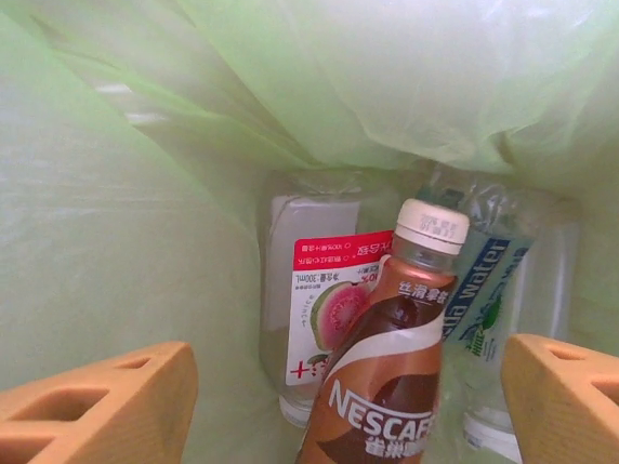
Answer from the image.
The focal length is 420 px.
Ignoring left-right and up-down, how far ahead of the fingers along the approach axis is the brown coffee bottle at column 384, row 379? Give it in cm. 6 centimeters
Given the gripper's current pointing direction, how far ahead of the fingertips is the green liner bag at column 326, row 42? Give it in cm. 7 centimeters
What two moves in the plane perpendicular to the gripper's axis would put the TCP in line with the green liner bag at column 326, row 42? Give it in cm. Left by 1 centimeter, then up by 6 centimeters
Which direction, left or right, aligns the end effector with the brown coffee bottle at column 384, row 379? Right
